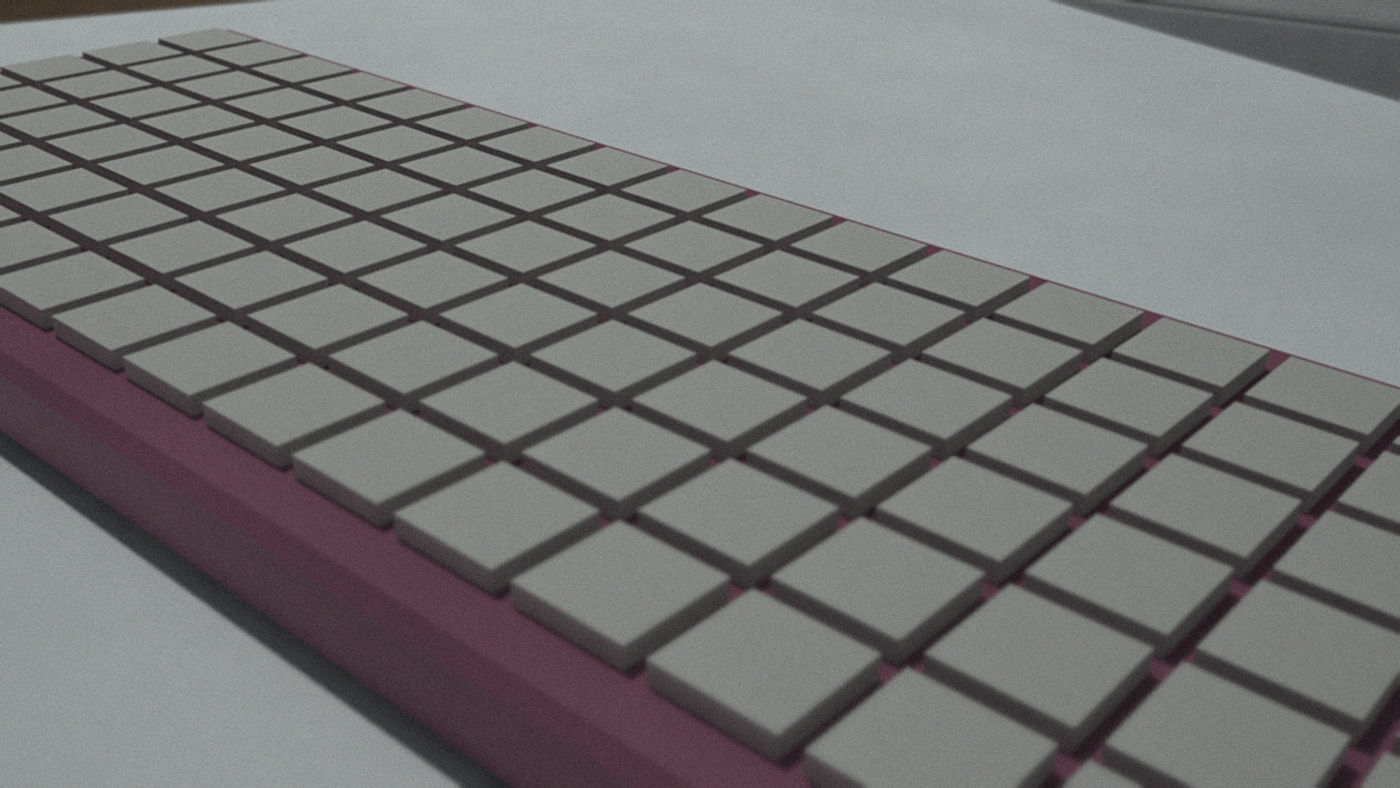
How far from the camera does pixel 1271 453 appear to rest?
178 mm

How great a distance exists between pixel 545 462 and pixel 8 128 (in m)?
0.172

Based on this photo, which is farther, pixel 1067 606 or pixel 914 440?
pixel 914 440

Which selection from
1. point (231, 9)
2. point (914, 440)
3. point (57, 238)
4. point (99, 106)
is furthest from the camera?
point (231, 9)

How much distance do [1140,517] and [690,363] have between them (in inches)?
2.52

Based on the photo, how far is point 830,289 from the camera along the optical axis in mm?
220

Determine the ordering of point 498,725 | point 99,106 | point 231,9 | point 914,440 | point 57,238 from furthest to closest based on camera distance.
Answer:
point 231,9
point 99,106
point 57,238
point 914,440
point 498,725

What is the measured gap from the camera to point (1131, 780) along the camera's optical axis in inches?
5.08

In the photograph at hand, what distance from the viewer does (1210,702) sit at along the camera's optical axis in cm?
13.5

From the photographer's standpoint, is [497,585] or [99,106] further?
[99,106]

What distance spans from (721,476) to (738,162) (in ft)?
0.556

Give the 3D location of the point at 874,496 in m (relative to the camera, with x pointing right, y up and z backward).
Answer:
(0.020, -0.012, -0.170)

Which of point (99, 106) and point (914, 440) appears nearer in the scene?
point (914, 440)

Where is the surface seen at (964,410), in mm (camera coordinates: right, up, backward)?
(34, -2, -186)

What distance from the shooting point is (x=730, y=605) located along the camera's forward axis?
0.147 meters

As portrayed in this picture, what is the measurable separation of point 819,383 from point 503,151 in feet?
0.356

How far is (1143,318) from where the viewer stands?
0.221 m

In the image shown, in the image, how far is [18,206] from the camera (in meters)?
0.246

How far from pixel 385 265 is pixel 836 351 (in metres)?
0.074

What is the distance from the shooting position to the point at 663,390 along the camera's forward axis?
7.43 inches

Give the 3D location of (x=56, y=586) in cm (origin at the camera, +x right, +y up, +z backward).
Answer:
(-7.8, -2.3, -17.6)

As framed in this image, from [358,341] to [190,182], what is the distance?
7.4cm

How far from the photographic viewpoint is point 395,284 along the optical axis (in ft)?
0.714
